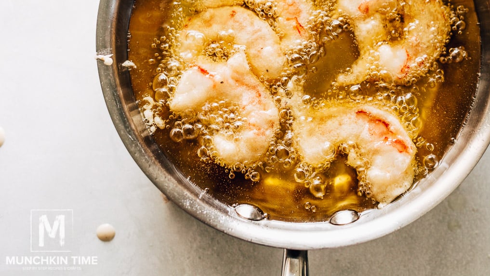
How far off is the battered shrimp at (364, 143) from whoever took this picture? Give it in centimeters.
33.6cm.

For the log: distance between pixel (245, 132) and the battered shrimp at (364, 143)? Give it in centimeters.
5.9cm.

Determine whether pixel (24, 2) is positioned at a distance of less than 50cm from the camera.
Yep.

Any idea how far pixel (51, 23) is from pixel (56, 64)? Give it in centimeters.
2.3cm.

